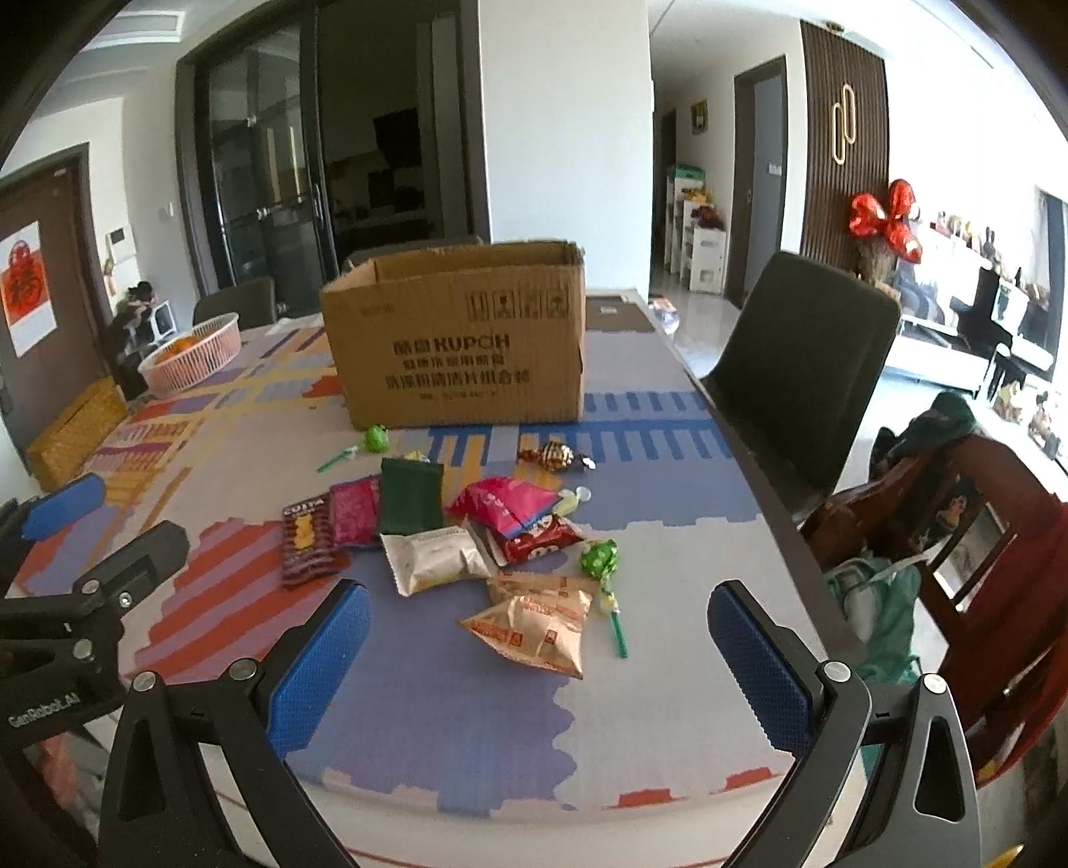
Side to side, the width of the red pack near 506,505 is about 5.4 centimeters.
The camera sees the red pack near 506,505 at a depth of 26.6 centimeters.
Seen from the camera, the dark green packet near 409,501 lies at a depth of 29.2 centimeters.
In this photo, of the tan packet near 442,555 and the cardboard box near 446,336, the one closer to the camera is the tan packet.
